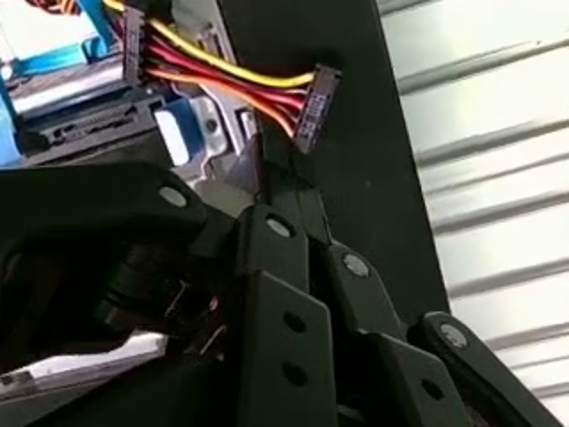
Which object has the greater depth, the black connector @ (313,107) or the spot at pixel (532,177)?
The spot at pixel (532,177)
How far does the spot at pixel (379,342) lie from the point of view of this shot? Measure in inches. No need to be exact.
4 inches
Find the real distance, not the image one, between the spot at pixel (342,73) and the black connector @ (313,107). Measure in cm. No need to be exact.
2 centimetres
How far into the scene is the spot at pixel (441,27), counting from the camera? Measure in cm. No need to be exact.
34 centimetres
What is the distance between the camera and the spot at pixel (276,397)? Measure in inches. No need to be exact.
3 inches
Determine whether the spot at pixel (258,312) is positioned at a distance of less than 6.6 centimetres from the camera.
No
